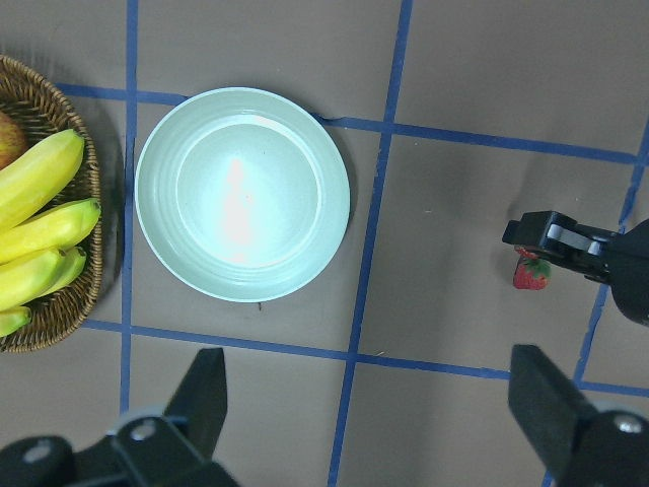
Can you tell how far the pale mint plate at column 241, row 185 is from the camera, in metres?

Roughly 0.447 m from the viewpoint.

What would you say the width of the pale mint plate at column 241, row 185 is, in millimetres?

About 195 mm across.

